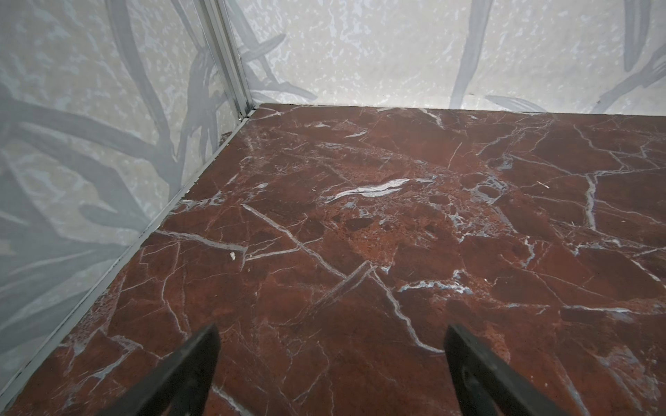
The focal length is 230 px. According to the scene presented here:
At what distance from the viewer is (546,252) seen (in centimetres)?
19.7

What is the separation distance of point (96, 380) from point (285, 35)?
43.9 centimetres

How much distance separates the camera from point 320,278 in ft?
0.64

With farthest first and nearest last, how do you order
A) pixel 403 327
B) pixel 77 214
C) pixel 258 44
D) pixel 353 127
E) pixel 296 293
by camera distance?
1. pixel 258 44
2. pixel 353 127
3. pixel 77 214
4. pixel 296 293
5. pixel 403 327

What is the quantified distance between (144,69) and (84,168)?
5.26 inches

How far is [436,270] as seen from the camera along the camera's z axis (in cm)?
19.3

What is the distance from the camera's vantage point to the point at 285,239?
0.22m

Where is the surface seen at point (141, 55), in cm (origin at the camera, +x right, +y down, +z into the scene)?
(-23.2, -17.2, 28.5)

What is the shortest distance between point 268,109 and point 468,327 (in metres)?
0.39

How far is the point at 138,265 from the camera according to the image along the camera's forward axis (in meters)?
0.21

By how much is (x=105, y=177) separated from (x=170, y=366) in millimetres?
290

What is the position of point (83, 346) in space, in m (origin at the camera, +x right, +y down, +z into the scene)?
(-0.183, 0.096, 0.172)

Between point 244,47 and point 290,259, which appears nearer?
point 290,259

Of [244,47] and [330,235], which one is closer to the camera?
[330,235]

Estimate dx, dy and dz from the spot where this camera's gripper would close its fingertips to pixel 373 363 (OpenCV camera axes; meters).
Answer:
(0.028, 0.045, 0.059)

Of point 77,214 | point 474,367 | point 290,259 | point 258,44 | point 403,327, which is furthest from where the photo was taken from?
point 258,44

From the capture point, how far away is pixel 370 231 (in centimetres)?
22.3

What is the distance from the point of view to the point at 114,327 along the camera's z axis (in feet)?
0.59

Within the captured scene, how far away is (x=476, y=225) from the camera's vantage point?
21.9 cm

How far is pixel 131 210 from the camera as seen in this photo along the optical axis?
11.44 inches

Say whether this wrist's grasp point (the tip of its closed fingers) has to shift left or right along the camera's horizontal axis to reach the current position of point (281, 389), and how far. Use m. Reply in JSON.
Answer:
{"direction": "left", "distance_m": 0.031}

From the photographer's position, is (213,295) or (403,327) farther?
(213,295)

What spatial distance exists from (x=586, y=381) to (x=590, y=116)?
35.0 centimetres

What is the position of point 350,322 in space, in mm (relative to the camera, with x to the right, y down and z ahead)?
(14, 79, 170)

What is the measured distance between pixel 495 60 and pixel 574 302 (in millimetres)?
326

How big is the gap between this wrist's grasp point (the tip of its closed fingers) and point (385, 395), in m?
0.08

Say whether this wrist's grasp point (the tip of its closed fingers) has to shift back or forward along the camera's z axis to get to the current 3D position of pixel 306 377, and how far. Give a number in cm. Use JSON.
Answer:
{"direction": "forward", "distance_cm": 5.7}
